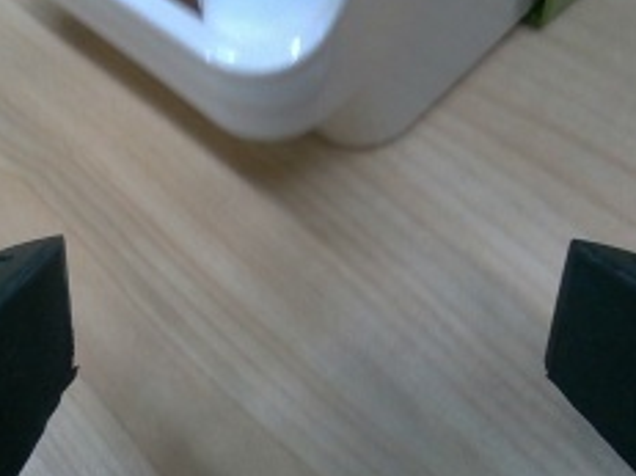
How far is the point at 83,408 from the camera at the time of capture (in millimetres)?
122

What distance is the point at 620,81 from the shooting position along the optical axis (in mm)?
187

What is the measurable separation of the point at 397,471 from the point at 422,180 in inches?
2.95

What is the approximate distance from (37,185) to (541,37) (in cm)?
15.8

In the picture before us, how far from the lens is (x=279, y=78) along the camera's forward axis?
0.101 metres

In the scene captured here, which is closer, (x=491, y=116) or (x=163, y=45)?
(x=163, y=45)

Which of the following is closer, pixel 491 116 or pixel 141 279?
pixel 141 279

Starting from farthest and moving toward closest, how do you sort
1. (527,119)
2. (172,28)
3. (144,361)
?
(527,119), (144,361), (172,28)

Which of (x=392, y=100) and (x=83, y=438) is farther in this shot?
(x=392, y=100)

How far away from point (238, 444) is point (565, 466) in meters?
0.066

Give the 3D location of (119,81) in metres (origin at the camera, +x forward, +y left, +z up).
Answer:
(0.175, 0.060, 0.047)

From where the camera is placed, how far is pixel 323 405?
0.416ft

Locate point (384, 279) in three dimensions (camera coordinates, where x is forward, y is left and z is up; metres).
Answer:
(0.145, -0.015, -0.010)

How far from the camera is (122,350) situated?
0.130 m

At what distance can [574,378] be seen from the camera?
0.304ft

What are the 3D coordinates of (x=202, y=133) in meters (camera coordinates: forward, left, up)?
(0.166, 0.033, 0.029)

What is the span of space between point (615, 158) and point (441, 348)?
7.7cm

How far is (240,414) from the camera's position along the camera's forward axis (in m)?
0.124

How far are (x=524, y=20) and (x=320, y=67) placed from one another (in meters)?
0.123

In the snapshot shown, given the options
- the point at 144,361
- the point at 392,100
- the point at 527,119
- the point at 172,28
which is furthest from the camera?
the point at 527,119

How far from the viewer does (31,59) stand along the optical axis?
0.178 meters

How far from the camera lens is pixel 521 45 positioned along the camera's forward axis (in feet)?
0.635

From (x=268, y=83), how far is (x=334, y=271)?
0.185 feet
